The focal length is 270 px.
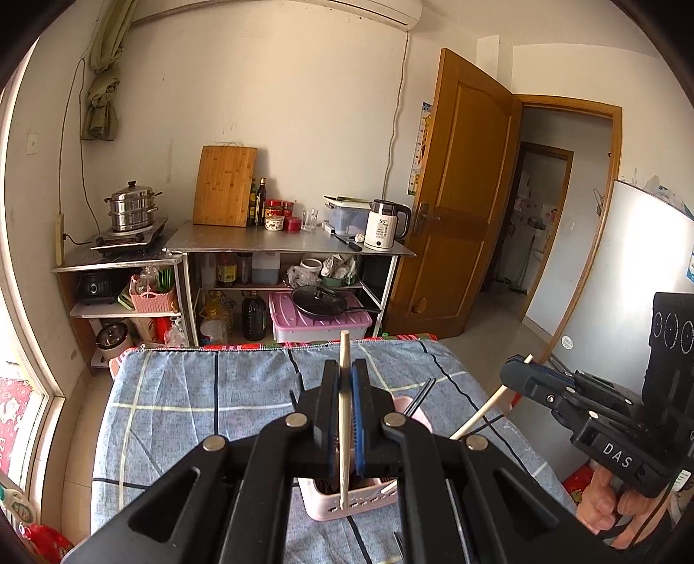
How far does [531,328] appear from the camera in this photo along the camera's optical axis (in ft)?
7.910

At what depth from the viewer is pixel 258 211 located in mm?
1346

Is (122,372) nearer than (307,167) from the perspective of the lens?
Yes

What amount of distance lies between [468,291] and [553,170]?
85.70 inches

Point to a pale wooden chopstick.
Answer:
(345, 434)

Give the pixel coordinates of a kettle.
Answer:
(384, 226)

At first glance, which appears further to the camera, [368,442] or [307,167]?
[307,167]

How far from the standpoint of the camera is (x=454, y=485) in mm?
61

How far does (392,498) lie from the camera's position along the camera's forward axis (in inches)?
11.47

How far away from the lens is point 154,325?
1235 millimetres

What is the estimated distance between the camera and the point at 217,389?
0.427 meters

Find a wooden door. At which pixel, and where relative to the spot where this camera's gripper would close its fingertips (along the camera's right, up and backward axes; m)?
[460, 195], offset (0.694, 0.642, -1.260)

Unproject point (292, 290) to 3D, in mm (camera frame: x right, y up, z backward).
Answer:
(-275, 44, -1441)

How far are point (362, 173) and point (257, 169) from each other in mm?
623

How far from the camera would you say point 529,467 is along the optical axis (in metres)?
0.333

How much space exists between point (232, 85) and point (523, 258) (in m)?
4.062

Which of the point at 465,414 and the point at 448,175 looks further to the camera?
the point at 448,175

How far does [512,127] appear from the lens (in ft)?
4.094

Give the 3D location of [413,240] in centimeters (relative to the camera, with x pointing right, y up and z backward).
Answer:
(39.0, 32.5, -143.1)

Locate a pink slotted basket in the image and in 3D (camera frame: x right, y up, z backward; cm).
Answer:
[330,508], at (-1.5, -25.1, -24.7)

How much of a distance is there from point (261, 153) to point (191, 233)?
1.883 ft

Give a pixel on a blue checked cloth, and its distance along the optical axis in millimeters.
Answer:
[182,404], 376 millimeters
